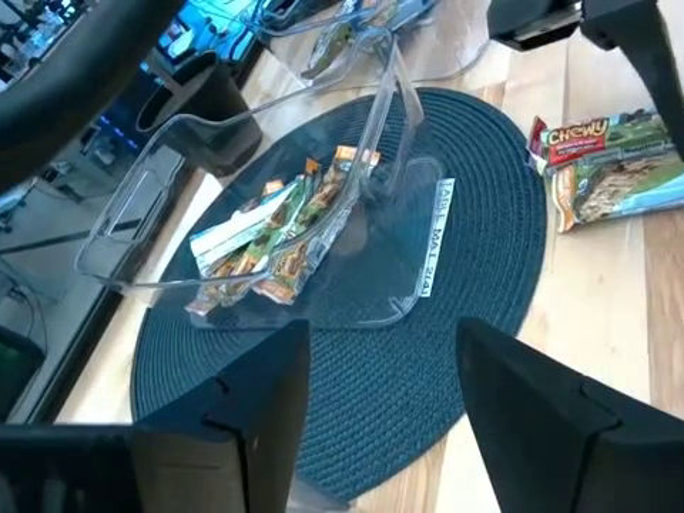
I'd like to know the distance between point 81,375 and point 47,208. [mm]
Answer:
The distance is about 3773 mm.
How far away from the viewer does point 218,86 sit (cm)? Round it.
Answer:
Maybe 49 cm.
